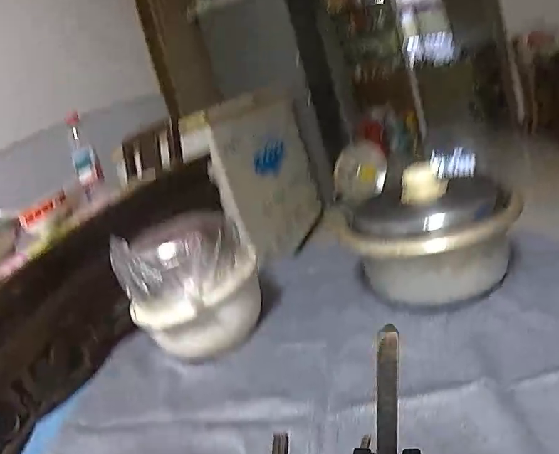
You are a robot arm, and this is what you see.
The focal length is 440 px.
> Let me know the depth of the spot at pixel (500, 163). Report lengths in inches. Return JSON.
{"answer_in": 122.6}
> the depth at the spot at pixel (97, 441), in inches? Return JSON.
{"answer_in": 18.0}
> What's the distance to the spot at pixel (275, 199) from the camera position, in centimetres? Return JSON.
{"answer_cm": 226.8}
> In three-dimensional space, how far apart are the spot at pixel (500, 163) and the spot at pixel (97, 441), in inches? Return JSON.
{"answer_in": 132.6}
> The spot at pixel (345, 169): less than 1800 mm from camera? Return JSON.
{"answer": false}
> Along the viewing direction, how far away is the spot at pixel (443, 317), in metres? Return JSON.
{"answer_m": 0.445}
